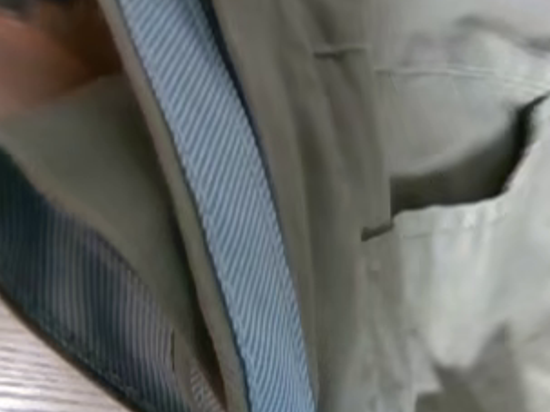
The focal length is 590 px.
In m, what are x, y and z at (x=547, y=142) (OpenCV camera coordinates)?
(0.120, -0.028, 0.261)

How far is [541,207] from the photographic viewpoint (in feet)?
0.866

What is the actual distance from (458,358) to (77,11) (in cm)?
20.7

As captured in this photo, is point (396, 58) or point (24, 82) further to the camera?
point (396, 58)

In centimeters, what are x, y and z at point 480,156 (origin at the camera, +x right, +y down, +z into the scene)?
(8.8, -2.1, 25.4)

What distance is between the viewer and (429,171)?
248 millimetres

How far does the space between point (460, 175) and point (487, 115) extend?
28mm

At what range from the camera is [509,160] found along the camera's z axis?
25.7 cm

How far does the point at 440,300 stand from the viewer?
25.3 centimetres

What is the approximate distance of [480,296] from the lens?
0.259 metres

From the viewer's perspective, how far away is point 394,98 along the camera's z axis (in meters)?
0.241

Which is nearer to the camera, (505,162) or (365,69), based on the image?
(365,69)

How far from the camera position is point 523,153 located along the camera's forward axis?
0.258 metres

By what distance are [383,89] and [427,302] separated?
0.091 m

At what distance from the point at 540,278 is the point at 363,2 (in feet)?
0.481

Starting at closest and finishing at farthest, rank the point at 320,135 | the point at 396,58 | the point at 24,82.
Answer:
the point at 24,82, the point at 320,135, the point at 396,58

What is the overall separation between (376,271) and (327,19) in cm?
9.9

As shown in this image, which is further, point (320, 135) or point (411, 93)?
point (411, 93)

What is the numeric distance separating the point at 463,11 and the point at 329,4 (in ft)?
0.195

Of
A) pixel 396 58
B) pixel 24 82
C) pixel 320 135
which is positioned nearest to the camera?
pixel 24 82

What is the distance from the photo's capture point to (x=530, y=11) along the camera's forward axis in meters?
0.251

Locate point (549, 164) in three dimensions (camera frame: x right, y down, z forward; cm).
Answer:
(12.1, -1.8, 26.2)

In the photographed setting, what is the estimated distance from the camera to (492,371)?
0.869 feet
